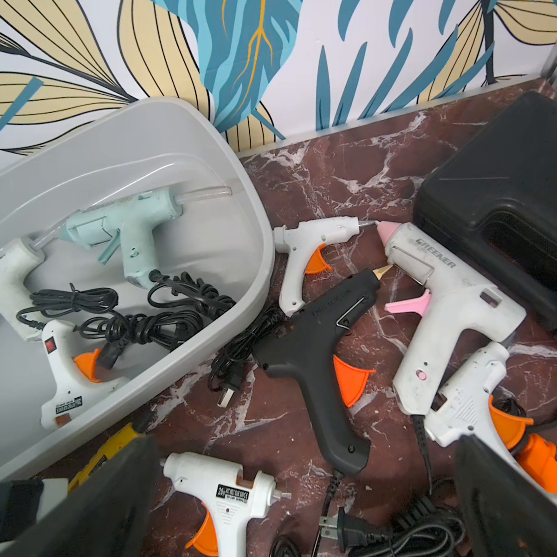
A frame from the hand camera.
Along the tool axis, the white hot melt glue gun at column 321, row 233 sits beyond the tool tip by 0.286 meters.
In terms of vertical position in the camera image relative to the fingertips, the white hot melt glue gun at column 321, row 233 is further up.
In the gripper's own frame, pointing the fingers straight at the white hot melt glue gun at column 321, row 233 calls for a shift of 0.019 meters right and 0.035 meters down.
